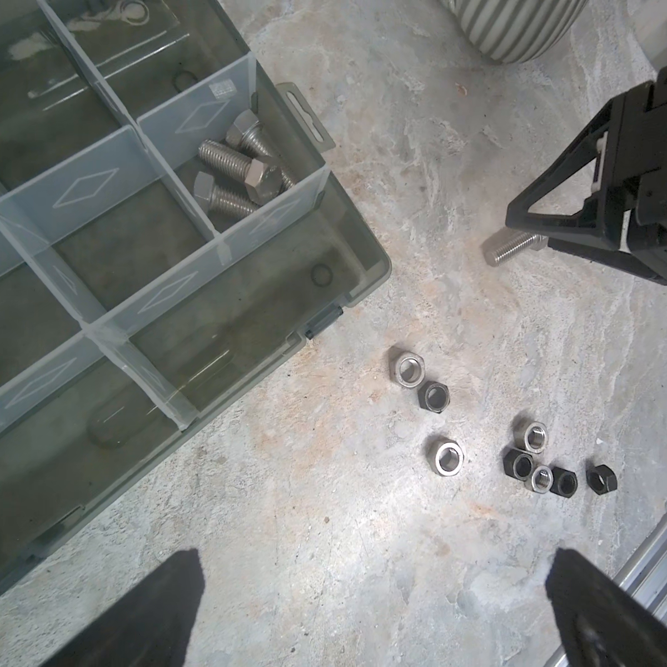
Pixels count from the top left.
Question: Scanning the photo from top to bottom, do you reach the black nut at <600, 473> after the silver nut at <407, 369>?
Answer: yes

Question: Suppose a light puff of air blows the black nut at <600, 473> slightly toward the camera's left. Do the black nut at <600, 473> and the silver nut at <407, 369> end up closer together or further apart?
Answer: closer together

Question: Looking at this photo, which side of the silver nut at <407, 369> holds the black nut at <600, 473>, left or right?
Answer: right

